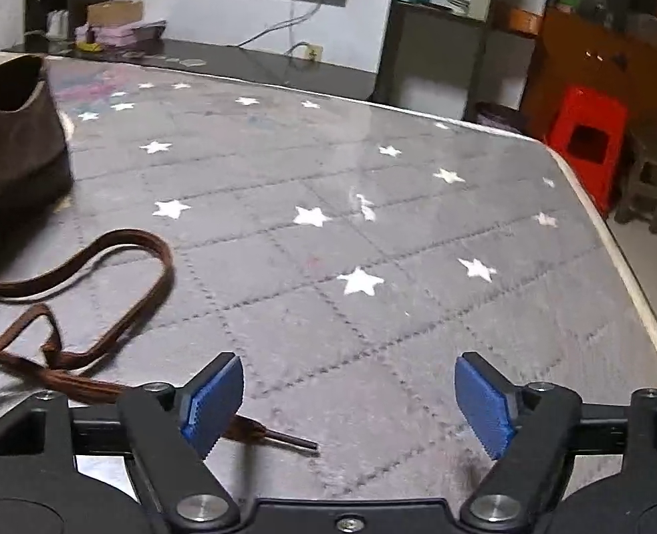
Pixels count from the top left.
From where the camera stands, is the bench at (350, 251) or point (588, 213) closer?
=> bench at (350, 251)
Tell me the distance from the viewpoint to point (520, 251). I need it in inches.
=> 12.4
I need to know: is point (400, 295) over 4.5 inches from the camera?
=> yes
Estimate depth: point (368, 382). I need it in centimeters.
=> 20.5
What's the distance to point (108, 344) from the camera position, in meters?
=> 0.189
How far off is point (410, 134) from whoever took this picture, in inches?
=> 18.3
